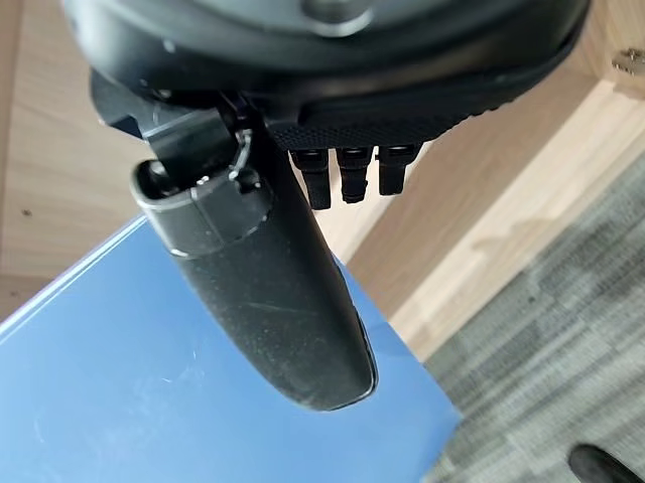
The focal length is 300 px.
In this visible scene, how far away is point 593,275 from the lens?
518 mm

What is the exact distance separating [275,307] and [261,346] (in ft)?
0.041

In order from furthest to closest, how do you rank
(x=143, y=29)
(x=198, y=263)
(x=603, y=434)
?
(x=603, y=434)
(x=198, y=263)
(x=143, y=29)

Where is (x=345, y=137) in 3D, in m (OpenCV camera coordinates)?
(0.005, -0.024, 0.064)

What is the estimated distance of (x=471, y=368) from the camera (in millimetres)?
645

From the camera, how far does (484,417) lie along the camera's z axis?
0.638 metres

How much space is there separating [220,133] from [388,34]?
29 millimetres

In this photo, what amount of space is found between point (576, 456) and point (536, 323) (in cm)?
22.7

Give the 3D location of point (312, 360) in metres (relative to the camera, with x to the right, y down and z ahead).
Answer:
(-0.002, 0.028, 0.080)

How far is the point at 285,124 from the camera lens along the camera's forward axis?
0.057 m

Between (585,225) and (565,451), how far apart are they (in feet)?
1.317

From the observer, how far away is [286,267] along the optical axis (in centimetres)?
6.4

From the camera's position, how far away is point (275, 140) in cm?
6.1

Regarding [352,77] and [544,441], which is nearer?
[352,77]

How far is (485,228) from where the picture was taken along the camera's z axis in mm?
538

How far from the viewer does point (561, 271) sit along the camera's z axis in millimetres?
541

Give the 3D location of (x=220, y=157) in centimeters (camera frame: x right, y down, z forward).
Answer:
(-1.8, -1.7, 5.3)

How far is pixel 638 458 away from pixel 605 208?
40.5 centimetres

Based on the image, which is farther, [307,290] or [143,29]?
[307,290]

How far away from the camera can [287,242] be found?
63 millimetres

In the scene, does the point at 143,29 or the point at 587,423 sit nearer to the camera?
the point at 143,29

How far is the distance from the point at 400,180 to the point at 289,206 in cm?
9.7

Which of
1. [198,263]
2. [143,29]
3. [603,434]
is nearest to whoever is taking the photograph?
[143,29]
